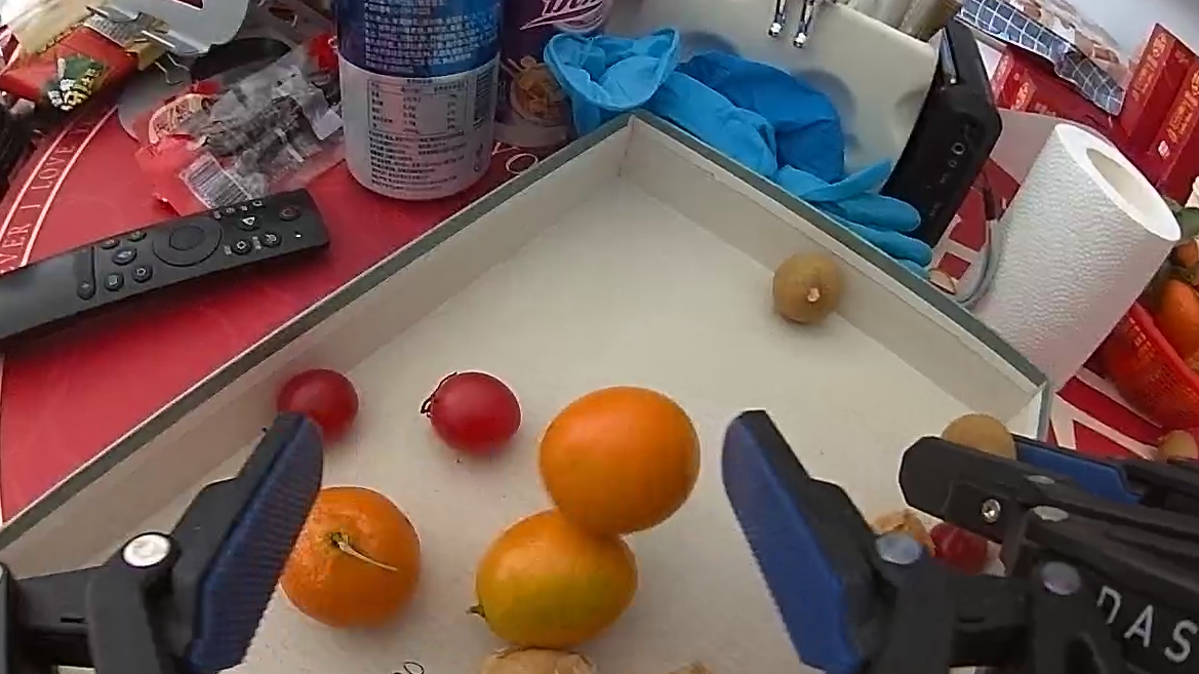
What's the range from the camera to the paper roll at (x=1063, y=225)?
Roughly 180 mm
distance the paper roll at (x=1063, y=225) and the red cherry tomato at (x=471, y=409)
Roughly 234 mm
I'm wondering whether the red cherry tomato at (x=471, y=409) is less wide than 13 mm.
No
